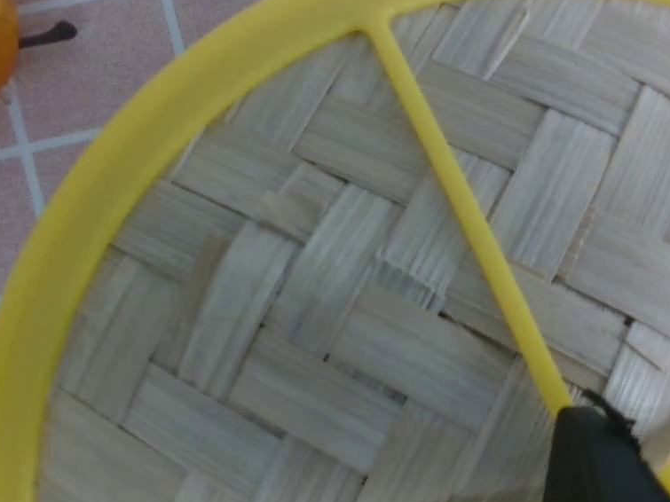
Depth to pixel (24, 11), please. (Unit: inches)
That's 9.3 inches.
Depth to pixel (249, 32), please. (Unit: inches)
That's 5.6 inches.
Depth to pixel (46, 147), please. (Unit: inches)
That's 9.2 inches.
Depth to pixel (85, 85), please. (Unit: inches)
That's 9.3 inches.
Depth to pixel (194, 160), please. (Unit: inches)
That's 5.5 inches.
